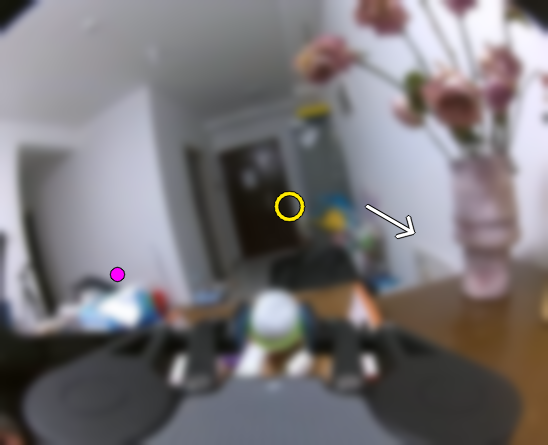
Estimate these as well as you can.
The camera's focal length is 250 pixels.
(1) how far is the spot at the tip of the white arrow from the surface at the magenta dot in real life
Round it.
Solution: Close to 3.1 m.
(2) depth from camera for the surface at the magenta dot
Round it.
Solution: Depth: 2.7 m.
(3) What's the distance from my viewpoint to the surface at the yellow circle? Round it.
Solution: Around 4.6 m.
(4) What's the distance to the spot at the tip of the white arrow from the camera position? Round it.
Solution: It's roughly 1.3 m from the lens.
